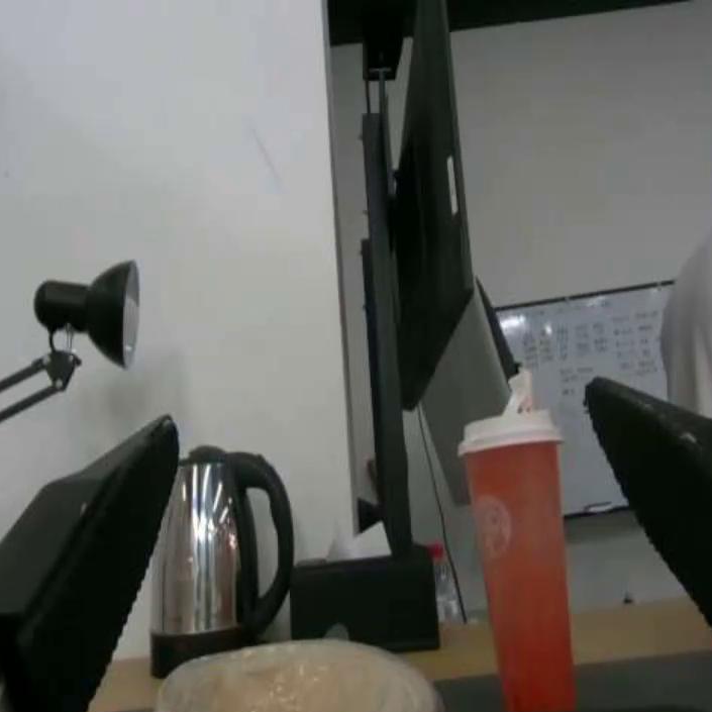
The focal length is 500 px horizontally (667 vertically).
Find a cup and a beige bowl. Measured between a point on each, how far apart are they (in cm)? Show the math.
Cup: at (519, 576), depth ~ 40.3 cm
Beige bowl: at (298, 686), depth ~ 37.1 cm
Offset in the image plane ~ 18.5 cm
Depth offset = 40.3 - 37.1 = 3.2 cm
Straight-line distance = sqrt(offset in the image plane**2 + depth offset**2) = sqrt(18.5**2 + 3.2**2) = 18.8 cm
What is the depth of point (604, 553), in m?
2.89
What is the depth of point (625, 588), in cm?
284.7
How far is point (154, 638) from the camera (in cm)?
68.1
